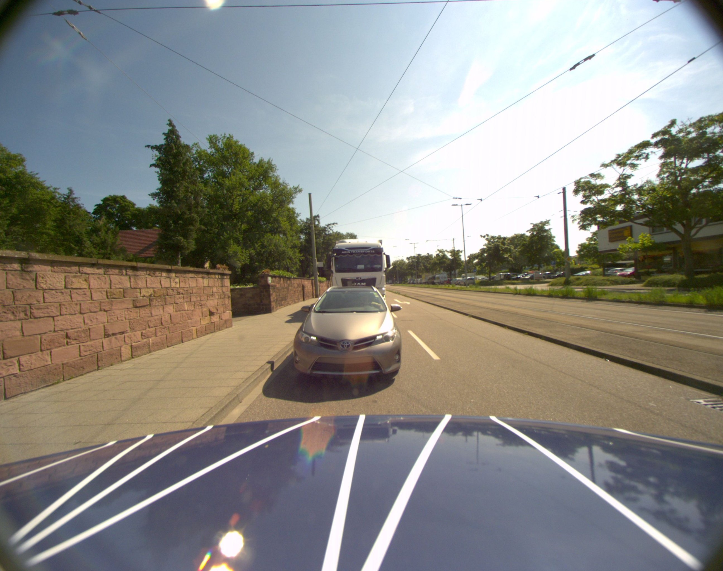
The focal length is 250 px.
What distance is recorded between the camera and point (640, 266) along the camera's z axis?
92.6 ft

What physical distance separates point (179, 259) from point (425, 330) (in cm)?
1454

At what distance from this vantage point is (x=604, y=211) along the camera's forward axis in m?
18.5

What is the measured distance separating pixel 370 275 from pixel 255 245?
862 inches

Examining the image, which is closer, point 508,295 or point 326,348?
point 326,348

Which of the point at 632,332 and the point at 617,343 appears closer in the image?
the point at 617,343

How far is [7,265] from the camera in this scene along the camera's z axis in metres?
3.36

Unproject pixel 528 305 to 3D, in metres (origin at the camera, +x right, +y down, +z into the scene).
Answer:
(8.44, 0.89, 12.94)

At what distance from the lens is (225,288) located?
8.68 metres

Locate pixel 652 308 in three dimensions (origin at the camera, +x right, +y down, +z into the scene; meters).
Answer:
(11.15, 0.78, 9.77)

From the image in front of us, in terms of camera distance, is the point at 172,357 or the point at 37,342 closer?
the point at 37,342

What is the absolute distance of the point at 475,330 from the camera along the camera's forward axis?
27.4 feet

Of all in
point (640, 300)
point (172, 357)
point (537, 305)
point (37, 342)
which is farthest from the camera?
point (537, 305)

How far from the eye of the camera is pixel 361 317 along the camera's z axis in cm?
491

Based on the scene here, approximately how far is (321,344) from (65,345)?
4.08 metres

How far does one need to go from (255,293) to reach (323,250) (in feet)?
98.9

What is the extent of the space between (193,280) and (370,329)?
578 centimetres

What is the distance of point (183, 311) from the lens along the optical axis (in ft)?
21.8

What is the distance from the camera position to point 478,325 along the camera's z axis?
9.28 m

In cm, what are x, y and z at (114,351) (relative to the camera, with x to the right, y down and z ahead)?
(-462, 117, 473)

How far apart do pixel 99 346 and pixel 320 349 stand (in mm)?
4156

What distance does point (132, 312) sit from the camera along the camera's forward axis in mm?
5127

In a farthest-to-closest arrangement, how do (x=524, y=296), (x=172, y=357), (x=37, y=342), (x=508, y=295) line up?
(x=508, y=295) → (x=524, y=296) → (x=172, y=357) → (x=37, y=342)
